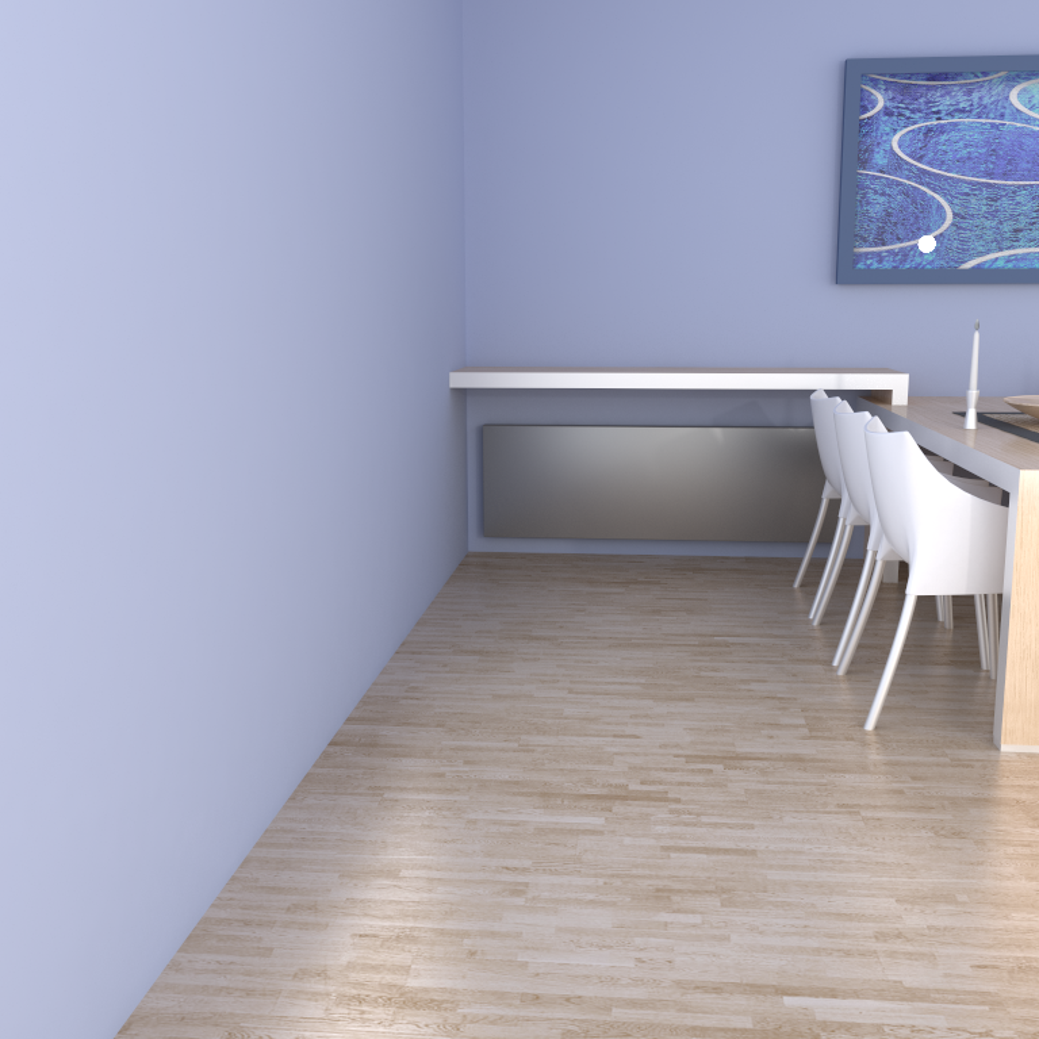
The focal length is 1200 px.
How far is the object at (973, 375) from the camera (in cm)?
381.3
